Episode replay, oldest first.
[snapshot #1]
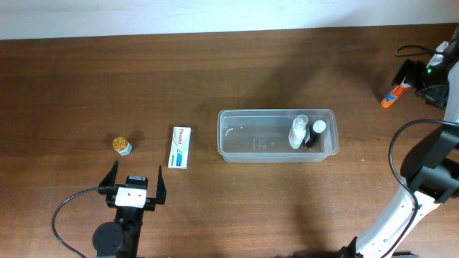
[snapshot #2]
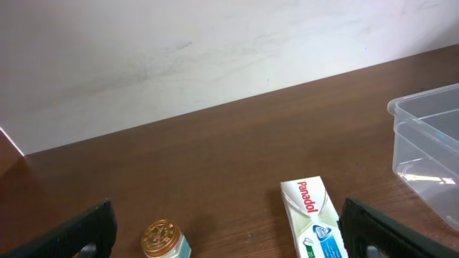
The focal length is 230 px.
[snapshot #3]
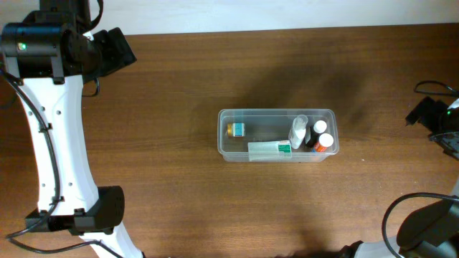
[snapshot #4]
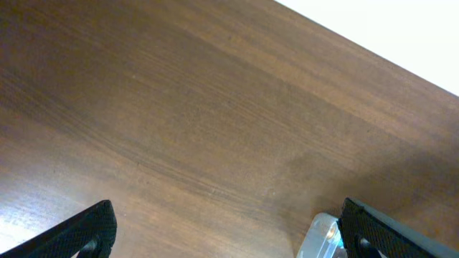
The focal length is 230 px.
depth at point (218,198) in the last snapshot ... 43.7 cm
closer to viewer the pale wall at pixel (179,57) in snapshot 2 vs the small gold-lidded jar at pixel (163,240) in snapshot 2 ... the small gold-lidded jar
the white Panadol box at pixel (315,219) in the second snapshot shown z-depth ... 24.2 cm
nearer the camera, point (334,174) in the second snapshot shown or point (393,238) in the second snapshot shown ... point (393,238) in the second snapshot shown
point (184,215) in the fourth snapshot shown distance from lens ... 42.8 cm
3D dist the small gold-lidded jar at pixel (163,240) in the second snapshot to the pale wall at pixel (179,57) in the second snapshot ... 45.1 cm
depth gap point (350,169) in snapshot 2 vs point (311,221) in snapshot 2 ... 9.0 cm
